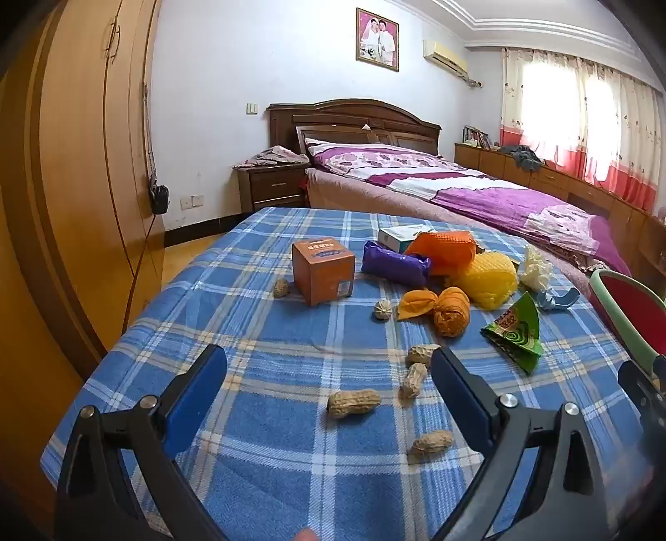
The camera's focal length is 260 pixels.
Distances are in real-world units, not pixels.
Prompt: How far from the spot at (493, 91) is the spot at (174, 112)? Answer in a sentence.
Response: The spot at (174, 112) and the spot at (493, 91) are 3825mm apart.

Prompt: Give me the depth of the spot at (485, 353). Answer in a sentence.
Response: In camera coordinates, the spot at (485, 353) has a depth of 177mm.

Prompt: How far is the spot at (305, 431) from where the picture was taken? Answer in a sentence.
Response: The depth of the spot at (305, 431) is 129mm.

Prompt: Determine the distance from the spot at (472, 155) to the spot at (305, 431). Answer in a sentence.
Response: The spot at (305, 431) lies at a distance from the spot at (472, 155) of about 3685mm.

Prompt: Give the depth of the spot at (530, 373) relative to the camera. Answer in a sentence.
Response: Looking through the camera, the spot at (530, 373) is about 152mm away.

